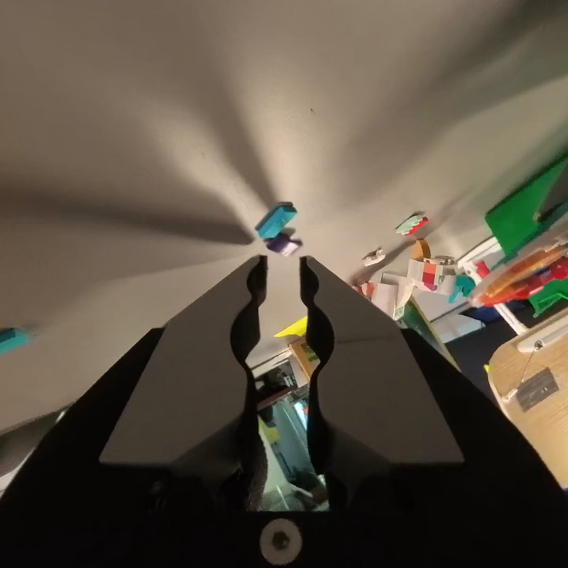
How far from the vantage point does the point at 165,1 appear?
0.057 metres

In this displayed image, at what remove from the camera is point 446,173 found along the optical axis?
0.626 ft

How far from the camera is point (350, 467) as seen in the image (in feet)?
0.225

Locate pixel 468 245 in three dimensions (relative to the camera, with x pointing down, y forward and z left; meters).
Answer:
(-0.053, 0.493, -0.253)

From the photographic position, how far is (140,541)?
0.049 meters

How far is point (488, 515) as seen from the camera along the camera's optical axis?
5.6cm

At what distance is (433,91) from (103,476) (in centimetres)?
13.4

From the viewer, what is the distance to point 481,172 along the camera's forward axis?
219 millimetres

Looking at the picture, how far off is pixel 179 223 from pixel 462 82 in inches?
4.04

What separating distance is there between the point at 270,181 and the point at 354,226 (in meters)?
0.090

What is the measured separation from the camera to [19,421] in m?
0.211

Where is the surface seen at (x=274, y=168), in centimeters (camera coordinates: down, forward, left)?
(-3.5, 11.1, 0.3)

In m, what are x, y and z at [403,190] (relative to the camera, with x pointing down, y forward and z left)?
(-0.047, 0.182, -0.060)

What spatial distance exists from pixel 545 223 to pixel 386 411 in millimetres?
108

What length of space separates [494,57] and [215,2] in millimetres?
98

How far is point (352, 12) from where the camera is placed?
0.247 feet

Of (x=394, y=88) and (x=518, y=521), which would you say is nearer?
(x=518, y=521)

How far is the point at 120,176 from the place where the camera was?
0.275ft

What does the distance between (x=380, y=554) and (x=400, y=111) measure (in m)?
0.118
